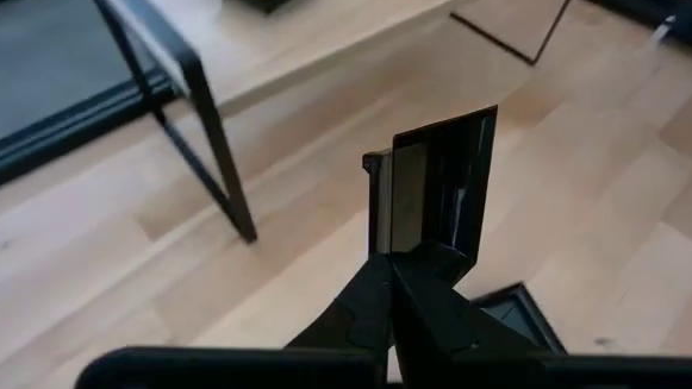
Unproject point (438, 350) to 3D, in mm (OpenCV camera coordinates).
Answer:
(14, 23, 58)

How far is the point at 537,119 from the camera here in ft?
1.42

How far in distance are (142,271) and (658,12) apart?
729 mm

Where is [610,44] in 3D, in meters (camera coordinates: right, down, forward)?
(0.359, -0.204, 0.530)

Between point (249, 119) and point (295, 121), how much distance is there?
1.96 inches

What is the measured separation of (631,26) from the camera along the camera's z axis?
56.0cm

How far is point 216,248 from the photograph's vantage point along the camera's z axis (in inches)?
12.94

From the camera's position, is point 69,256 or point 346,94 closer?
point 69,256

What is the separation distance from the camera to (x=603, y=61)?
505mm

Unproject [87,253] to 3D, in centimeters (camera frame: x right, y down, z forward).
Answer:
(-22.0, 5.1, 32.1)

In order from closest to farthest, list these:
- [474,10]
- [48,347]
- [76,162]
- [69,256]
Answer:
[48,347] → [69,256] → [76,162] → [474,10]

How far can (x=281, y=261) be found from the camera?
0.33 m

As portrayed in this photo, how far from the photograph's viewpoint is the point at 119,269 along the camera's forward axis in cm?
31.5

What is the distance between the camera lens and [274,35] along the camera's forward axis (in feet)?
0.81

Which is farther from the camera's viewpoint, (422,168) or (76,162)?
(76,162)

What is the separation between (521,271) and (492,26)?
1.221ft

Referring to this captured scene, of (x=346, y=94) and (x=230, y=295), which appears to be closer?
(x=230, y=295)

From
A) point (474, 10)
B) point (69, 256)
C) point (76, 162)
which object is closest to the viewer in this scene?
point (69, 256)

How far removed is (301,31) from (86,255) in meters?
0.26

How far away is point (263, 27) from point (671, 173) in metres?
0.42

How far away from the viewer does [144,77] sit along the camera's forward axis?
391 millimetres

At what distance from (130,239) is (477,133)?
310mm

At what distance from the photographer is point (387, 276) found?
8.8 cm
